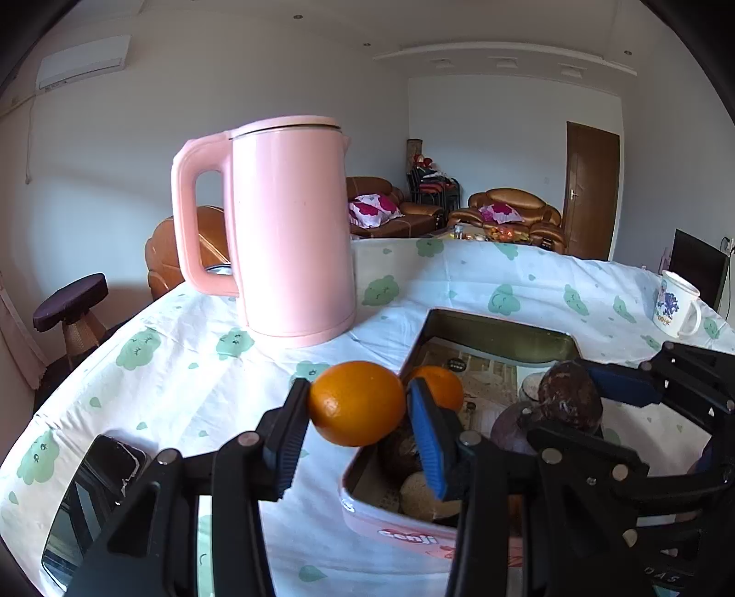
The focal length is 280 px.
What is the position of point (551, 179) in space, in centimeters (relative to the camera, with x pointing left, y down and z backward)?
(-277.5, -194.6, -301.8)

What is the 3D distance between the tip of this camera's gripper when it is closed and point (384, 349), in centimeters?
15.3

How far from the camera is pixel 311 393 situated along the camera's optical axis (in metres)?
0.106

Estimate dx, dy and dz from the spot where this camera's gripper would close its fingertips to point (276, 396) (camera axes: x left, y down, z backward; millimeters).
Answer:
(70, 34, -93)

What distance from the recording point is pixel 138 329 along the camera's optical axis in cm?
26.0

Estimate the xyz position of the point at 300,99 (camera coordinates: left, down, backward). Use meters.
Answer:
(0.627, -2.276, -2.296)

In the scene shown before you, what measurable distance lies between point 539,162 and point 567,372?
444.7 centimetres

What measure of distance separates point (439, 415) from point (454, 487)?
0.094ft

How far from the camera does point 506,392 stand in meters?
0.216

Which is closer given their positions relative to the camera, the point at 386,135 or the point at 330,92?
the point at 330,92

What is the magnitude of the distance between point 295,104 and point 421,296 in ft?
9.760

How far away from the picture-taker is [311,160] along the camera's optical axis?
0.218 m

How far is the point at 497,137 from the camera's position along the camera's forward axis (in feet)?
10.529

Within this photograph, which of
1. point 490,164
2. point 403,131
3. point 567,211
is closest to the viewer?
point 567,211

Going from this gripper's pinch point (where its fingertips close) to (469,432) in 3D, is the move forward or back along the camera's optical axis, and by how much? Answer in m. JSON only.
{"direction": "back", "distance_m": 0.053}

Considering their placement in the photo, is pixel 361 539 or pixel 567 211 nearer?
pixel 361 539

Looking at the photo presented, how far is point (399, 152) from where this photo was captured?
392.2 cm

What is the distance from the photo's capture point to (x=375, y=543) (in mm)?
117

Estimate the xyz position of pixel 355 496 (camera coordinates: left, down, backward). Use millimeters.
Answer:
(2, 109, -143)

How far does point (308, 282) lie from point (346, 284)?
0.170 feet

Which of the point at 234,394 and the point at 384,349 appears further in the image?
the point at 384,349

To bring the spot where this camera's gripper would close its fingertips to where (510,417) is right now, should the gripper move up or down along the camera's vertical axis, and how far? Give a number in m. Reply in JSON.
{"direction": "down", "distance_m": 0.025}

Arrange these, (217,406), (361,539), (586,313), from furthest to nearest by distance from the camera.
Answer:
(586,313), (217,406), (361,539)

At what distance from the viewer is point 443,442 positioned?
2.97 inches

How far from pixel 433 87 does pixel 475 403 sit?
198.33 inches

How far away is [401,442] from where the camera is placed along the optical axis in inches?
6.00

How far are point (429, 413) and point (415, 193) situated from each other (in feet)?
14.038
